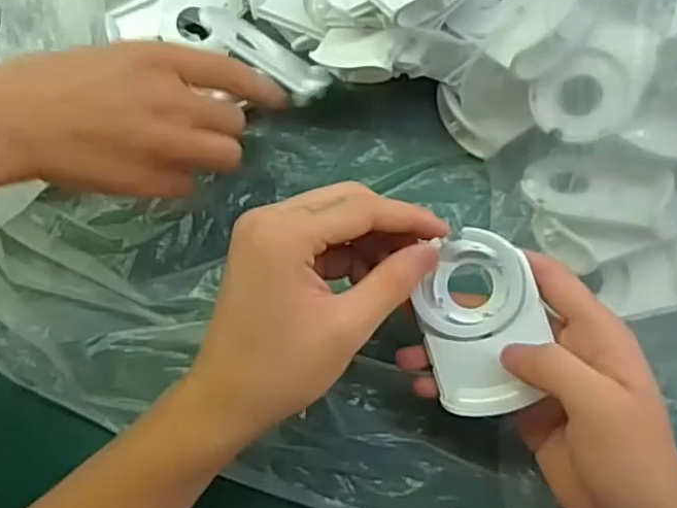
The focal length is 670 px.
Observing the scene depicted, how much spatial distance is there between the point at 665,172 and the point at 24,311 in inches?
14.40

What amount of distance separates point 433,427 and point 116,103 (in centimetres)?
22.9

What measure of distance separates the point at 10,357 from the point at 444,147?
0.280m

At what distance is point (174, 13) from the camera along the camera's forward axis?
44.2 centimetres

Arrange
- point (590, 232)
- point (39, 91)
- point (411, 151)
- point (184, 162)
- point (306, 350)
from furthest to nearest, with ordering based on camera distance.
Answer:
point (411, 151)
point (590, 232)
point (184, 162)
point (39, 91)
point (306, 350)

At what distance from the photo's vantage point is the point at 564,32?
0.342 meters

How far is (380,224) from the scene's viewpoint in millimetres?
286

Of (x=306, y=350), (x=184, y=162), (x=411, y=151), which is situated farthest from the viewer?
(x=411, y=151)

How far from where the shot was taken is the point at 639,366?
0.921 feet

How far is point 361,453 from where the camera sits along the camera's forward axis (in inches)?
13.55

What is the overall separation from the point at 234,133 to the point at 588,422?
0.216 metres

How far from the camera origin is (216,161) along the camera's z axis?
13.40 inches

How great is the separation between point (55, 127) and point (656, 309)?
0.318 meters

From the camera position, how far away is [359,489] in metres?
0.348

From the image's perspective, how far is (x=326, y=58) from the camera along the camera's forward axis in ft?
1.309

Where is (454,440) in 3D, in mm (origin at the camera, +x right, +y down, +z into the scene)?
(62, 100, 356)

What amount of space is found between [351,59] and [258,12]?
74 millimetres

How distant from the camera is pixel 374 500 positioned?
345 mm

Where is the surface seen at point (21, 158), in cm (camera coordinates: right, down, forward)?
(-14.2, -4.3, 30.6)

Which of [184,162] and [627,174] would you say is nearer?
[184,162]

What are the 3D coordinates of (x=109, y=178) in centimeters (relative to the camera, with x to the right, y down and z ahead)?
(-11.1, -3.6, 32.9)

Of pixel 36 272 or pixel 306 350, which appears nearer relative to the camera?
pixel 306 350
